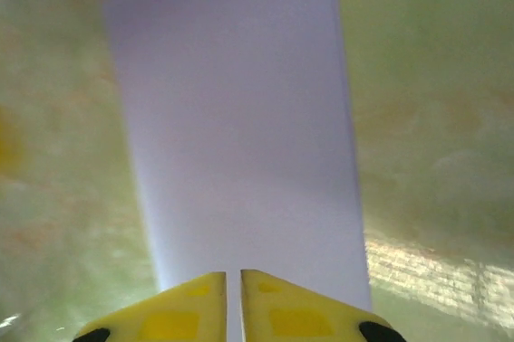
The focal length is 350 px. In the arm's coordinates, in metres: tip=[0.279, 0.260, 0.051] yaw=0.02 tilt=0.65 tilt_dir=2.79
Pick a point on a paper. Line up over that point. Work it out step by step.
Paper: at (233, 112)
Where the gripper would land: (299, 230)
Error right in the picture: about -0.026 m
Error up in the picture: about 0.042 m
Picture right, in the arm's axes = (cos(yaw), sin(yaw)) = (cos(0.02), sin(0.02)) = (1.000, 0.020)
Picture up, in the arm's axes = (-sin(yaw), cos(yaw)) = (-0.020, 1.000)
Move = error right * picture right + error up * picture up = -0.026 * (1.000, 0.020) + 0.042 * (-0.020, 1.000) = (-0.027, 0.041) m
New position = tip + move = (0.279, 0.260) + (-0.027, 0.041) = (0.252, 0.301) m
Length of the move = sqrt((-0.027)^2 + 0.041^2) = 0.049 m
Lined up already (within 0.02 m)? 0.049 >= 0.02, so no
